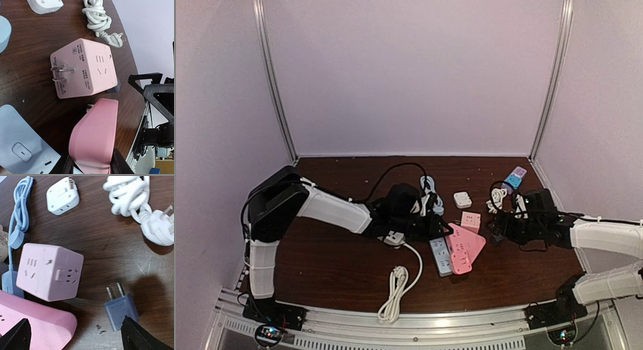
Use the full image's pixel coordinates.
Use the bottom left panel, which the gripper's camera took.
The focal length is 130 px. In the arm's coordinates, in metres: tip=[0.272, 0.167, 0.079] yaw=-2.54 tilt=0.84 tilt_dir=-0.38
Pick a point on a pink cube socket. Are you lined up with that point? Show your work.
Pink cube socket: at (50, 271)
Going straight down, the gripper lands at: (105, 312)
Gap right in the picture ≈ -0.035 m
Gap up in the picture ≈ 0.048 m
Picture right, in the arm's axes = (cos(yaw), sin(yaw)) = (cos(-2.54), sin(-2.54)) = (-0.824, -0.566)
Picture up, in the arm's axes = (-sin(yaw), cos(yaw)) = (0.566, -0.824)
Move = gap right * picture right + gap up * picture up = -0.035 * (-0.824, -0.566) + 0.048 * (0.566, -0.824) = (0.056, -0.020) m
Target = tip + move = (0.272, 0.167) + (0.056, -0.020) = (0.328, 0.147) m
Distance to move = sqrt(0.056^2 + (-0.020)^2) = 0.059 m
Lined up (within 0.02 m)? 0.059 >= 0.02, so no
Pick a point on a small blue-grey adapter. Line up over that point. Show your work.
Small blue-grey adapter: at (121, 311)
Going straight down, the gripper lands at: (105, 312)
Gap right in the picture ≈ 0.026 m
Gap up in the picture ≈ 0.005 m
Picture right, in the arm's axes = (cos(yaw), sin(yaw)) = (cos(-2.54), sin(-2.54)) = (-0.824, -0.566)
Picture up, in the arm's axes = (-sin(yaw), cos(yaw)) = (0.566, -0.824)
Move = gap right * picture right + gap up * picture up = 0.026 * (-0.824, -0.566) + 0.005 * (0.566, -0.824) = (-0.019, -0.019) m
Target = tip + move = (0.272, 0.167) + (-0.019, -0.019) = (0.253, 0.148) m
Distance to move = sqrt((-0.019)^2 + (-0.019)^2) = 0.027 m
Lined up before the move (within 0.02 m)? 0.027 >= 0.02, so no
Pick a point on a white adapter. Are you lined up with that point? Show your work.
White adapter: at (62, 196)
Going straight down, the gripper lands at: (105, 312)
Gap right in the picture ≈ -0.053 m
Gap up in the picture ≈ 0.179 m
Picture right, in the arm's axes = (cos(yaw), sin(yaw)) = (cos(-2.54), sin(-2.54)) = (-0.824, -0.566)
Picture up, in the arm's axes = (-sin(yaw), cos(yaw)) = (0.566, -0.824)
Move = gap right * picture right + gap up * picture up = -0.053 * (-0.824, -0.566) + 0.179 * (0.566, -0.824) = (0.145, -0.117) m
Target = tip + move = (0.272, 0.167) + (0.145, -0.117) = (0.417, 0.050) m
Distance to move = sqrt(0.145^2 + (-0.117)^2) = 0.186 m
Lined up (within 0.02 m)? 0.186 >= 0.02, so no
